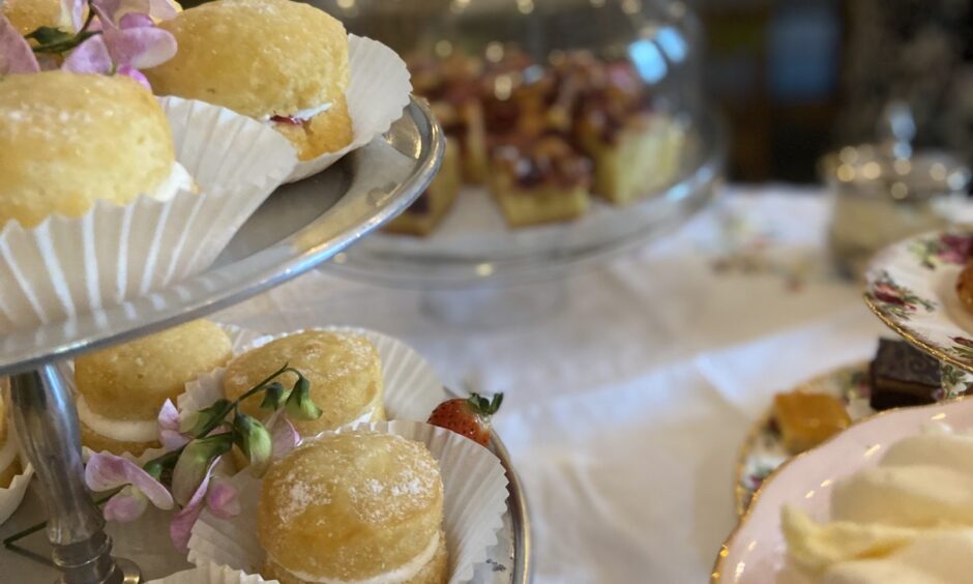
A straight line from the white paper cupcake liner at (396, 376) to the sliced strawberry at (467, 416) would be 1.6 inches long.
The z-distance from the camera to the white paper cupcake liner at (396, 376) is 17.7 inches.
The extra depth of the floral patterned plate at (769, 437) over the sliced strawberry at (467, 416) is 4.9 inches.
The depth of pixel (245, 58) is 15.3 inches.
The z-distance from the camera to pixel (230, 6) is 15.6 inches.
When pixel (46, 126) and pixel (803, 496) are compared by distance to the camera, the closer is pixel (46, 126).
